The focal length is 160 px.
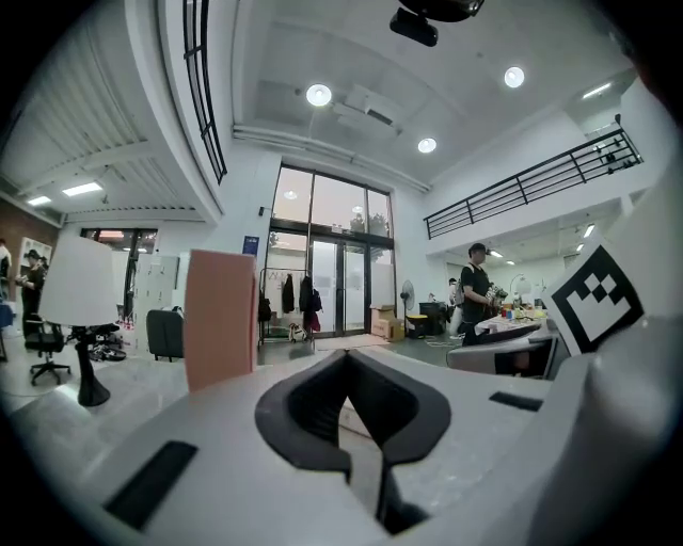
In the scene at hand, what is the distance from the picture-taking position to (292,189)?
12.752 ft

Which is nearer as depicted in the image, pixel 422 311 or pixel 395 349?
pixel 395 349

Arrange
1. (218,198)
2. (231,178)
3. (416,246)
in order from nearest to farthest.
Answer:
(218,198), (231,178), (416,246)

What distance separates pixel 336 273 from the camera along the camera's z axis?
4098 millimetres

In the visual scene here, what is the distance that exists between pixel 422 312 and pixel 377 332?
145.2cm

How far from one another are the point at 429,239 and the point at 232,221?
5.775 metres

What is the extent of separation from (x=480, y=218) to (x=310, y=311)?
16.638 ft

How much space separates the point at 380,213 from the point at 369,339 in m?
3.816

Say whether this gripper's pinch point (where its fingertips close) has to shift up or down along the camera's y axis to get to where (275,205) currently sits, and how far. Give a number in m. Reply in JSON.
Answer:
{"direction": "up", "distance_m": 1.647}

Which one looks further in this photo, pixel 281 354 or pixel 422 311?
pixel 422 311

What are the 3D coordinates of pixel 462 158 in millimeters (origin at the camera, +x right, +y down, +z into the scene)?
(3951, -3688, 3931)

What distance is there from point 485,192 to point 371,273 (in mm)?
4036

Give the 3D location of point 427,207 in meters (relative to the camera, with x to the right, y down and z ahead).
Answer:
(3.092, -2.291, 5.261)

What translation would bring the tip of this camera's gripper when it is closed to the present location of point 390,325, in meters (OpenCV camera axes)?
(1.066, 1.199, 3.337)

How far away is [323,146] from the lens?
3.624 m

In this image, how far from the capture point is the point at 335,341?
3.442 meters

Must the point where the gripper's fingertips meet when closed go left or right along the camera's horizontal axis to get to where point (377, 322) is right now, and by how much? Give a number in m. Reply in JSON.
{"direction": "right", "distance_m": 0.864}

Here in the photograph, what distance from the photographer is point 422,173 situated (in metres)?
5.007

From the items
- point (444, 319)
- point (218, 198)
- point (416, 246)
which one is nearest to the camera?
point (218, 198)

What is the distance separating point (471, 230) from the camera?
374.6cm

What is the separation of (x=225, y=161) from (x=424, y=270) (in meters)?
6.419

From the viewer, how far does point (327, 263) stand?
13.229 feet

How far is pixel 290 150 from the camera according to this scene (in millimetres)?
3721

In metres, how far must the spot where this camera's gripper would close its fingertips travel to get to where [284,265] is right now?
3.678

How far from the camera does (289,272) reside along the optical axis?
3371 millimetres

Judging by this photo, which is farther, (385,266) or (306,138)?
(385,266)

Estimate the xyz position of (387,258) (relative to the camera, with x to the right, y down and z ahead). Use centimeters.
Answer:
(140.5, -36.1, 485.7)
